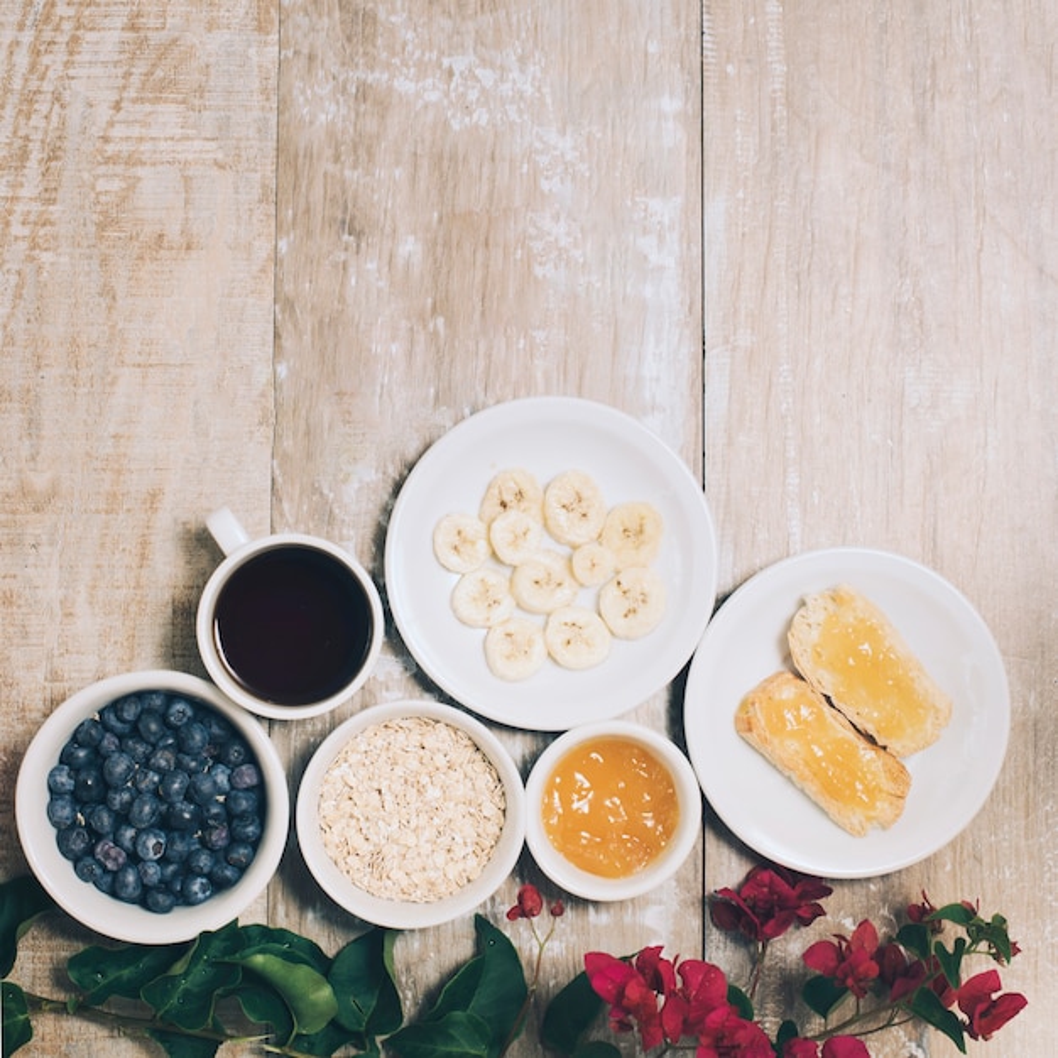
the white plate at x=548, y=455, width 17.7 centimeters.
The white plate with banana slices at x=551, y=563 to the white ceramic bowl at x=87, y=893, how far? 29.5 centimeters.
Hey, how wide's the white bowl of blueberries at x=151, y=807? 13.8 centimeters.
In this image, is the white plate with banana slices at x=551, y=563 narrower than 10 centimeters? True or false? False.
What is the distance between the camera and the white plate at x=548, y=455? 93.5 centimeters.
